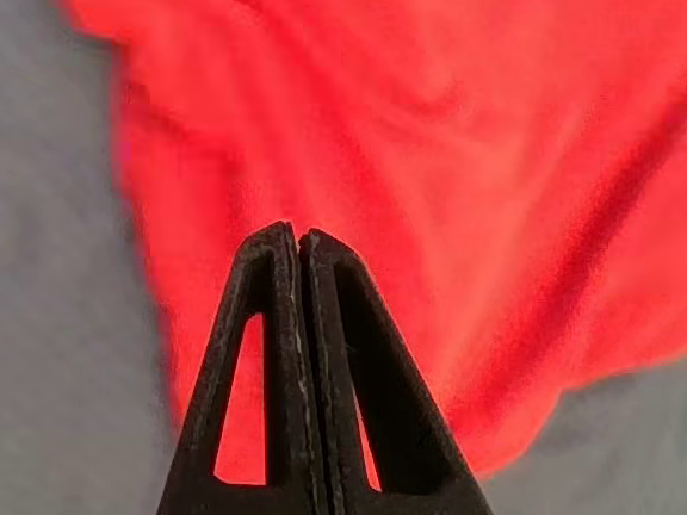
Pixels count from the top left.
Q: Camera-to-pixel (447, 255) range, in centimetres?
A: 29.3
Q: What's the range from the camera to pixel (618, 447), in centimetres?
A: 47.6
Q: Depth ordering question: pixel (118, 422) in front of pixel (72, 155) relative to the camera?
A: Nope.
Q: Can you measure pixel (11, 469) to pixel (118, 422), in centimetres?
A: 3.9
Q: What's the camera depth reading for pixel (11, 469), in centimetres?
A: 24.9
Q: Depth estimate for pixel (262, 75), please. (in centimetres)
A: 25.1
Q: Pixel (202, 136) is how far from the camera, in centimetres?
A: 24.5
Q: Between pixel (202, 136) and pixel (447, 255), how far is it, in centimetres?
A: 10.2
